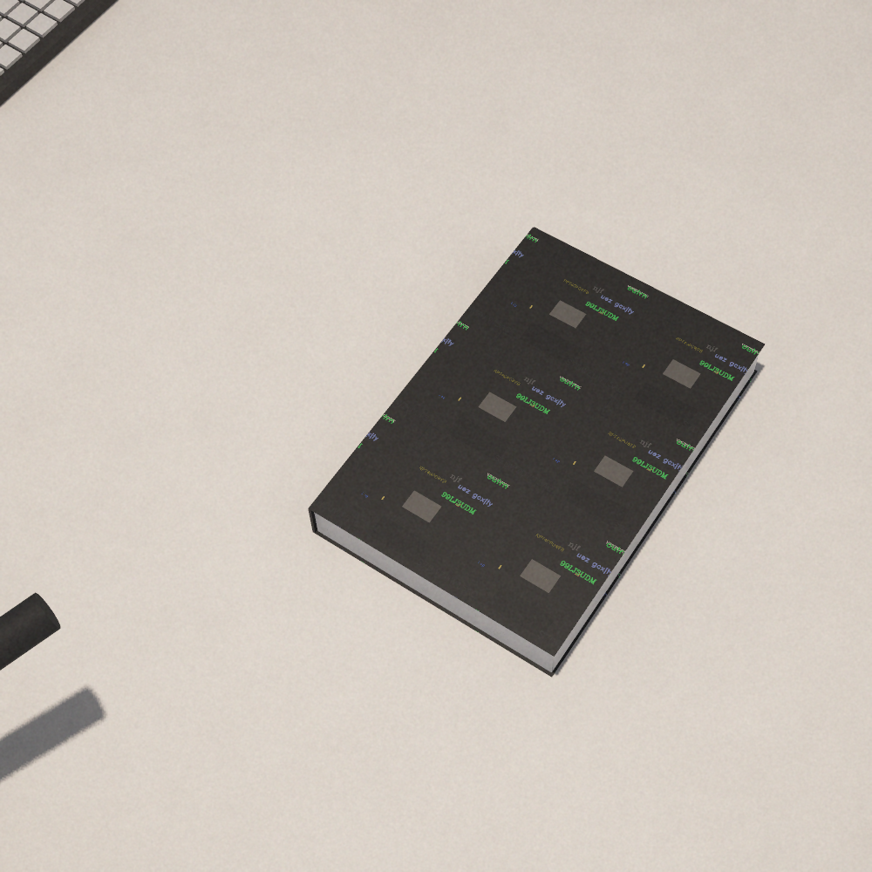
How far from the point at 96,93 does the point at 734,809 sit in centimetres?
67.2

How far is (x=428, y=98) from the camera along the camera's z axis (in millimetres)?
1121

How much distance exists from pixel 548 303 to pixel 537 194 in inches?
4.68

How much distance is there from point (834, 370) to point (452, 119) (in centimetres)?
32.7

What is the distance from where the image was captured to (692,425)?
37.04 inches

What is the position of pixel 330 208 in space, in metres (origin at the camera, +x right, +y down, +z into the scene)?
(-0.073, -0.157, 1.072)

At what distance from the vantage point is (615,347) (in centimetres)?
97.1

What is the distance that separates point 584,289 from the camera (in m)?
0.994

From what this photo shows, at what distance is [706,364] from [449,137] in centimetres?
27.0

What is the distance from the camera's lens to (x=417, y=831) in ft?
2.792

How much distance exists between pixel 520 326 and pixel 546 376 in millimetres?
40

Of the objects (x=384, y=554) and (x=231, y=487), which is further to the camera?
(x=231, y=487)

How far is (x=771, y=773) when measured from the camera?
863 mm

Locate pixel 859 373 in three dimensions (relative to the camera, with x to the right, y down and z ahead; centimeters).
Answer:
(27.1, -4.0, 99.4)

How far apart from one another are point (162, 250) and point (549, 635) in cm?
39.1

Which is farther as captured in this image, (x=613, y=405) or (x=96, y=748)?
(x=613, y=405)

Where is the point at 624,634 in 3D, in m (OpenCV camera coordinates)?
(0.110, 0.116, 0.907)

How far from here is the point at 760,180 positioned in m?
1.076

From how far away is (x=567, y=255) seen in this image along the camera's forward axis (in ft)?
3.306

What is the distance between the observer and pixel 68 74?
3.746 feet
